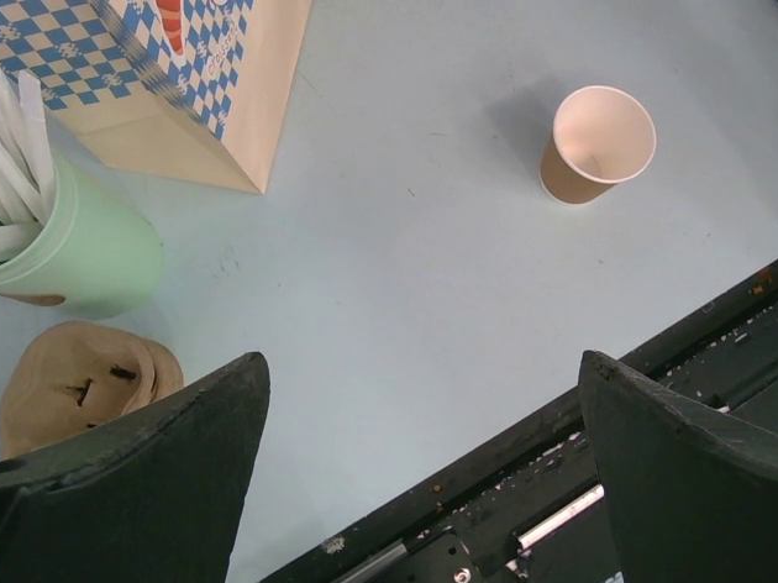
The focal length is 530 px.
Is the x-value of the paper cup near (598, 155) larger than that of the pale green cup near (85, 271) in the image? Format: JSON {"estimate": "yes"}
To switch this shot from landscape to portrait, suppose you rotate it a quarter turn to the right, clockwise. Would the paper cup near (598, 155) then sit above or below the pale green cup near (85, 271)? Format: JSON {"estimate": "below"}
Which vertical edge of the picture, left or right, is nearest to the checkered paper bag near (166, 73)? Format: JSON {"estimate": "left"}
